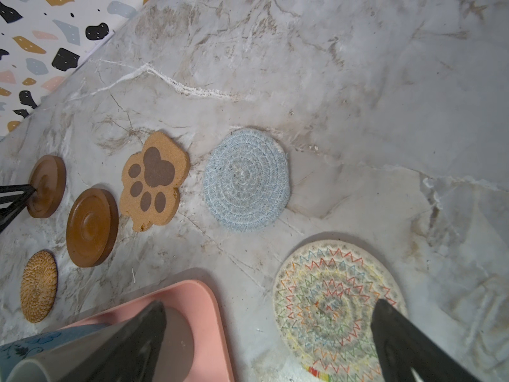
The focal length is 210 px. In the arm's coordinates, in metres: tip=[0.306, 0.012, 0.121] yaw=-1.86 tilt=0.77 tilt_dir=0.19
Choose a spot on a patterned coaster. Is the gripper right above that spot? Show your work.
Patterned coaster: pixel (331, 307)
Where the gripper would land: (317, 275)
Gap right in the image ≈ 0.010 m
Gap up in the image ≈ -0.023 m
Image right, in the arm's axes = (cos(yaw), sin(yaw)) = (cos(-1.86), sin(-1.86)) = (-0.285, -0.958)
Image up, in the arm's axes = (-sin(yaw), cos(yaw)) = (0.958, -0.285)
Move = gap right × image right + gap up × image up = 0.010 × (-0.285, -0.958) + (-0.023) × (0.958, -0.285) = (-0.025, -0.003) m
Target = tip + move = (0.306, 0.012) + (-0.025, -0.003) = (0.281, 0.009) m
Length of the move = √((-0.025)² + (-0.003)²) = 0.025 m
Lined up (within 0.02 m)? 0.025 ≥ 0.02, so no
